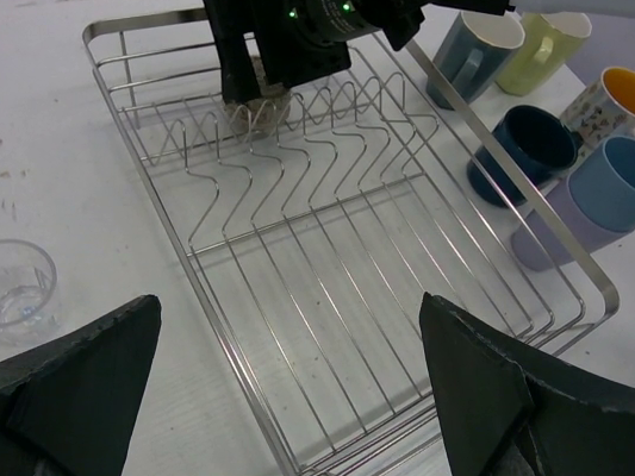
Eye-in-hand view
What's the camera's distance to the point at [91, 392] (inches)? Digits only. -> 4.0
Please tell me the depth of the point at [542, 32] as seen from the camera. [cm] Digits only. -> 58.4
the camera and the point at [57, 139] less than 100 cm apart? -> Yep.
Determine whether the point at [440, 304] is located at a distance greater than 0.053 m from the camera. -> Yep.
